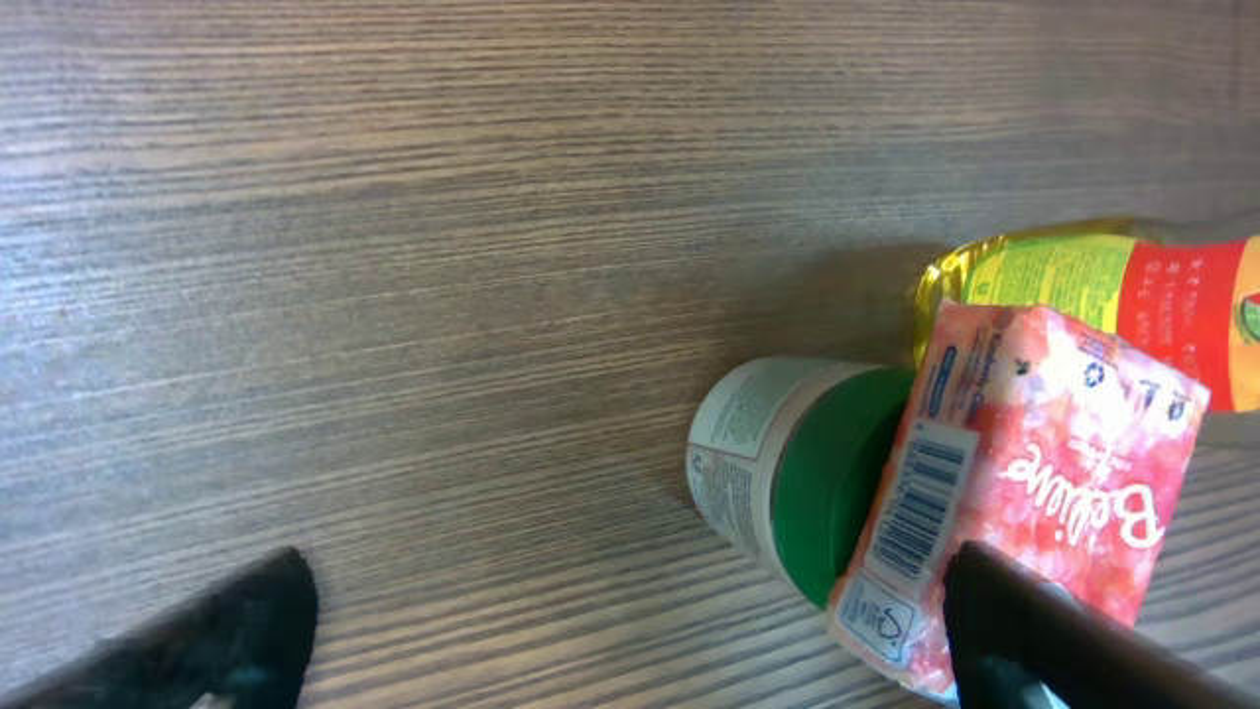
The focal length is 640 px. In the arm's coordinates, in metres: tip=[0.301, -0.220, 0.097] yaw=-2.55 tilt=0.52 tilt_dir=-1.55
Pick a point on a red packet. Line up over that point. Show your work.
Red packet: at (1052, 420)
Going straight down, the gripper lands at: (524, 454)
Offset right in the picture: about 0.081 m
Offset up in the picture: about 0.022 m
Picture right, in the arm's axes = (cos(yaw), sin(yaw)) = (cos(-2.55), sin(-2.55)) = (-0.830, -0.558)
Picture up, in the arm's axes = (-sin(yaw), cos(yaw)) = (0.558, -0.830)
Move = offset right * picture right + offset up * picture up = 0.081 * (-0.830, -0.558) + 0.022 * (0.558, -0.830) = (-0.055, -0.063) m
Target = tip + move = (0.301, -0.220) + (-0.055, -0.063) = (0.246, -0.283) m
Distance to move = sqrt((-0.055)^2 + (-0.063)^2) = 0.084 m
Lined up already (within 0.02 m)? 0.084 >= 0.02, so no
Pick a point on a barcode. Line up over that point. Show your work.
Barcode: at (916, 518)
Going straight down, the gripper lands at: (524, 454)
Offset right in the picture: about 0.060 m
Offset up in the picture: about 0.003 m
Picture right, in the arm's axes = (cos(yaw), sin(yaw)) = (cos(-2.55), sin(-2.55)) = (-0.830, -0.558)
Picture up, in the arm's axes = (-sin(yaw), cos(yaw)) = (0.558, -0.830)
Move = offset right * picture right + offset up * picture up = 0.060 * (-0.830, -0.558) + 0.003 * (0.558, -0.830) = (-0.048, -0.036) m
Target = tip + move = (0.301, -0.220) + (-0.048, -0.036) = (0.253, -0.256) m
Distance to move = sqrt((-0.048)^2 + (-0.036)^2) = 0.060 m
Lined up already (within 0.02 m)? 0.060 >= 0.02, so no
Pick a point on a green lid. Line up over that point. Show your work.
Green lid: at (837, 450)
Going straight down, the gripper lands at: (524, 454)
Offset right in the picture: about 0.059 m
Offset up in the picture: about 0.012 m
Picture right, in the arm's axes = (cos(yaw), sin(yaw)) = (cos(-2.55), sin(-2.55)) = (-0.830, -0.558)
Picture up, in the arm's axes = (-sin(yaw), cos(yaw)) = (0.558, -0.830)
Move = offset right * picture right + offset up * picture up = 0.059 * (-0.830, -0.558) + 0.012 * (0.558, -0.830) = (-0.042, -0.043) m
Target = tip + move = (0.301, -0.220) + (-0.042, -0.043) = (0.259, -0.263) m
Distance to move = sqrt((-0.042)^2 + (-0.043)^2) = 0.060 m
Lined up already (within 0.02 m)? 0.060 >= 0.02, so no
